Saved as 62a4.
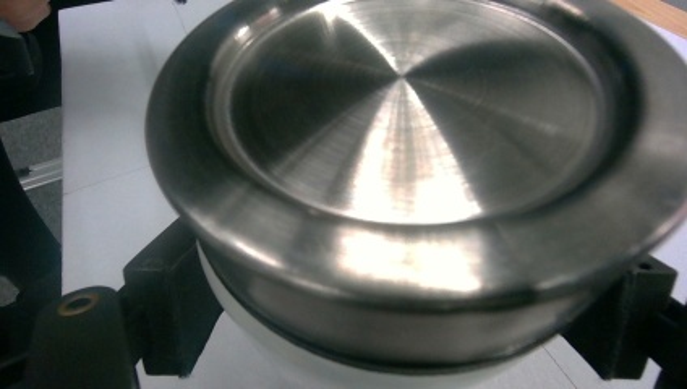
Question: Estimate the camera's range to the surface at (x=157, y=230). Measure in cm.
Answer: About 20.0 centimetres from the camera.

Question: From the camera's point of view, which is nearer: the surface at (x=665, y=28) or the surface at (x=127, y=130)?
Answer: Looks like the surface at (x=127, y=130).

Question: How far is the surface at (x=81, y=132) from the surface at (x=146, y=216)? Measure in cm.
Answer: They're about 10.1 centimetres apart.

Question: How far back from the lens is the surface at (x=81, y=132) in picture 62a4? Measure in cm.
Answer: 25.0 centimetres, roughly.

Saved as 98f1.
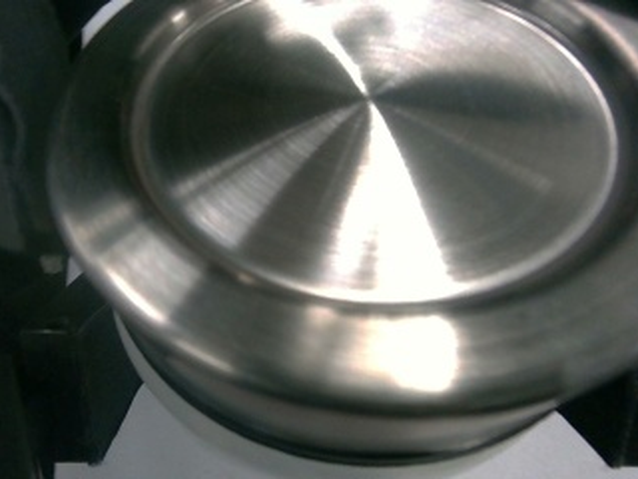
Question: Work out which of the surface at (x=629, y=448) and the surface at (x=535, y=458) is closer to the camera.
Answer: That would be the surface at (x=629, y=448).

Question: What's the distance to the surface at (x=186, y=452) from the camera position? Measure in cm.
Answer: Somewhere near 15.3 centimetres.

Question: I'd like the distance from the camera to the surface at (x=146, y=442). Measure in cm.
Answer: 15.4 centimetres.

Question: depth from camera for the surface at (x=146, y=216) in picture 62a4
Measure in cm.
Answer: I'd estimate 20.6 centimetres.

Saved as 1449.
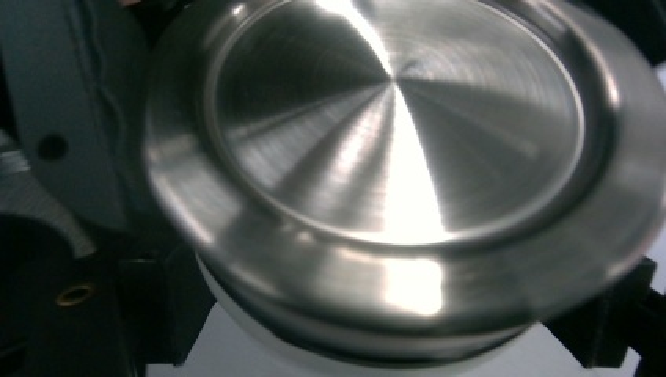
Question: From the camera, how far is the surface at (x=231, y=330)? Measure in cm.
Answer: That's 17.1 centimetres.

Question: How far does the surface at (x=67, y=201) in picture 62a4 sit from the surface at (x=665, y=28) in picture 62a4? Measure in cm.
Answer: approx 53.6 centimetres

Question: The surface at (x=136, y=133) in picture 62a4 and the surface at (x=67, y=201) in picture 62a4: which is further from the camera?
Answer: The surface at (x=136, y=133) in picture 62a4 is the more distant one.

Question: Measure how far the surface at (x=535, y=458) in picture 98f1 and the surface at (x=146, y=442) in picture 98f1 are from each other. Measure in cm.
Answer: My estimate is 14.1 centimetres.

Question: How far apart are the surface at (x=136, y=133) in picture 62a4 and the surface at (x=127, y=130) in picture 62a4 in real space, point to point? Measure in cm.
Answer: About 0.9 centimetres apart.

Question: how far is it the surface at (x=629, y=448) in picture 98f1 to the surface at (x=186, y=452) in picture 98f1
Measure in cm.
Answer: Just about 13.2 centimetres.

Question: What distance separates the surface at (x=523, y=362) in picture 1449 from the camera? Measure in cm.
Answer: I'd say 16.1 centimetres.

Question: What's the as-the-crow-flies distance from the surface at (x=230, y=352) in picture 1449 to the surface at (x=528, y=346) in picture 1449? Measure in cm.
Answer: I get 14.5 centimetres.

